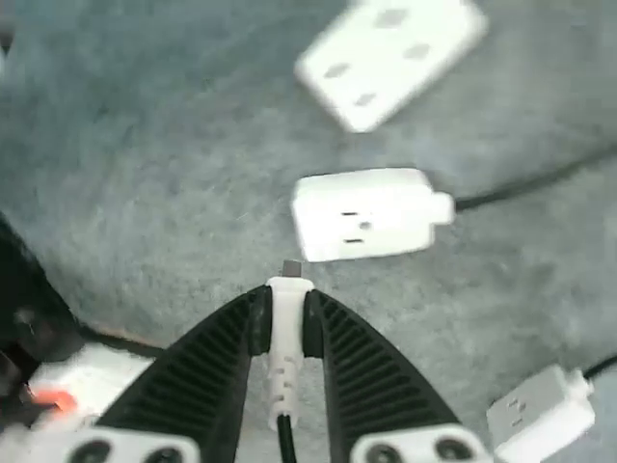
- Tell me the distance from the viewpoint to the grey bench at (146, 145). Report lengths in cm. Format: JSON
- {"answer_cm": 17.2}
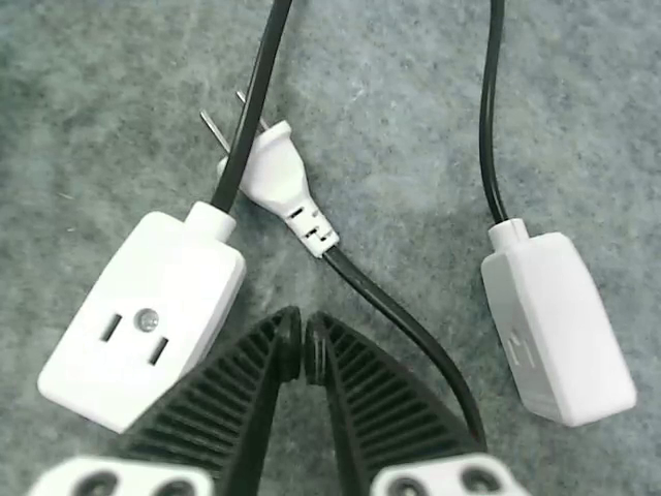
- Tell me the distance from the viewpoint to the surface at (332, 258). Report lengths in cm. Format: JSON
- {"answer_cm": 13.9}
